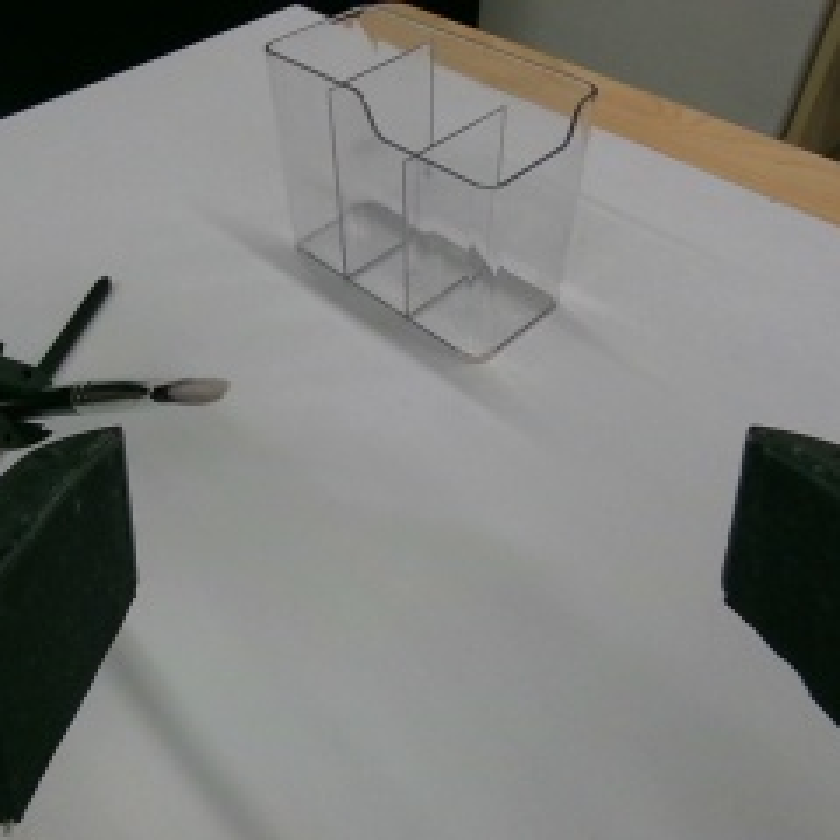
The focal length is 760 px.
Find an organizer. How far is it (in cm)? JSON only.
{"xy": [386, 162], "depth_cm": 29.4}
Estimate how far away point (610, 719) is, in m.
0.225
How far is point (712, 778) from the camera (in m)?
0.213
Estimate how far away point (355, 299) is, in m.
0.360
